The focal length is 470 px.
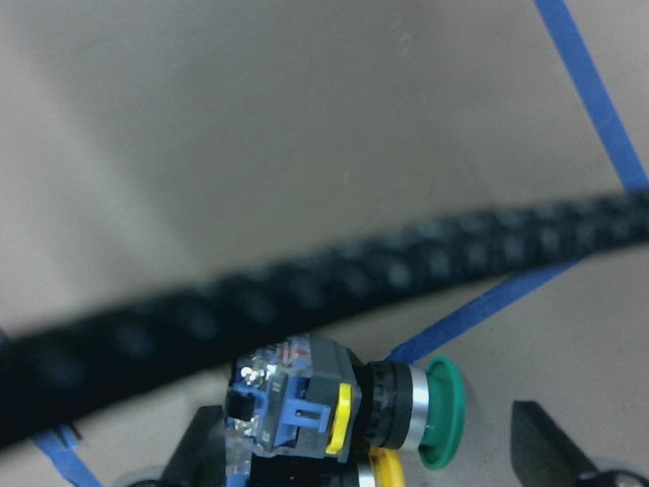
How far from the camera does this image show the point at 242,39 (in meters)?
0.161

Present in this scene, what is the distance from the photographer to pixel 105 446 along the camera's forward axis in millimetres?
181

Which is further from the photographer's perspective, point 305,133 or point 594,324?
point 594,324

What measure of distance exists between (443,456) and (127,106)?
0.516 feet

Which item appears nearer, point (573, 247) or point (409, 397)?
point (409, 397)

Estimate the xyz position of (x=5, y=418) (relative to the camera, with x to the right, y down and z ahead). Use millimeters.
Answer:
(-114, 62, 166)

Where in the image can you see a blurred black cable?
(305, 294)

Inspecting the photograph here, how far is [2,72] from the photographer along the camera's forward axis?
15.6 cm

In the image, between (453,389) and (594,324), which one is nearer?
(453,389)

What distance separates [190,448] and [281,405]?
35 mm

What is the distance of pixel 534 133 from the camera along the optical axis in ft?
0.574

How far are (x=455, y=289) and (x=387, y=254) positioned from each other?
3.1 centimetres

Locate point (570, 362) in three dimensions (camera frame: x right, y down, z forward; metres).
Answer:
(0.100, 0.048, 0.193)

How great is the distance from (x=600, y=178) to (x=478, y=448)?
0.119m

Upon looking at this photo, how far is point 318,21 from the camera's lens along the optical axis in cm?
16.2

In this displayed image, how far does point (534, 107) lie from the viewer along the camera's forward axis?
0.569 feet

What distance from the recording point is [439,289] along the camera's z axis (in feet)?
0.598

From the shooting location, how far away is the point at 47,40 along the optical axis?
155mm
